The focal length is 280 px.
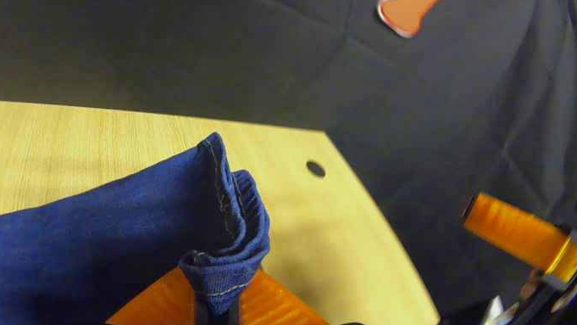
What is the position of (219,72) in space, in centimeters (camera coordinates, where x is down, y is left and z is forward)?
(-18.9, 12.3, 46.4)

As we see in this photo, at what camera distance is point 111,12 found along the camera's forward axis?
26.3 cm

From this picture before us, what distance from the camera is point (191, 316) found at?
0.078 m

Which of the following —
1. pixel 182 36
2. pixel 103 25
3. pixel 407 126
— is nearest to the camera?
pixel 103 25

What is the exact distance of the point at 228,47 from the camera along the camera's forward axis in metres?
0.413

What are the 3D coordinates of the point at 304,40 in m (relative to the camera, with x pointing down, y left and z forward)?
(-0.257, -0.042, 0.465)

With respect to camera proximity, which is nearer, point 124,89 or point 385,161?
point 124,89

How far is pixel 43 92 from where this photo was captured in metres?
0.321

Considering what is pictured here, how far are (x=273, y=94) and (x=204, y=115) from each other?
0.164 m

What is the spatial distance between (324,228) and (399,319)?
14.05 inches

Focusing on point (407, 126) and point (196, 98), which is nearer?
point (196, 98)

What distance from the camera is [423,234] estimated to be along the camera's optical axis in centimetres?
91.6

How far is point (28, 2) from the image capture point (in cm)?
16.9

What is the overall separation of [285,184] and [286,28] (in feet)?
1.184

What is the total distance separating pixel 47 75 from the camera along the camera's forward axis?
0.296 m

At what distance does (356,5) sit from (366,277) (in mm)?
626

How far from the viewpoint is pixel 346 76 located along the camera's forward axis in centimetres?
62.6

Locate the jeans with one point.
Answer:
(85, 243)
